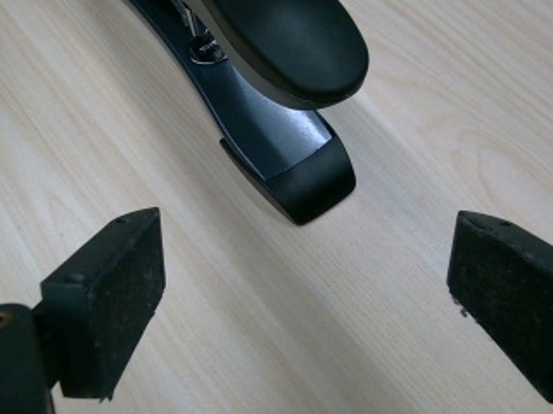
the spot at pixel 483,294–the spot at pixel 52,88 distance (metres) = 0.236
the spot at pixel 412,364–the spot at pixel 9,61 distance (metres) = 0.276
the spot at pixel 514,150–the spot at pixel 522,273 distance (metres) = 0.159
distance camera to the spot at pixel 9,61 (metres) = 0.220
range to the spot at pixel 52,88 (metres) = 0.214
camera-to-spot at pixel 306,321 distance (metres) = 0.176
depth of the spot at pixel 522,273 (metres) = 0.074
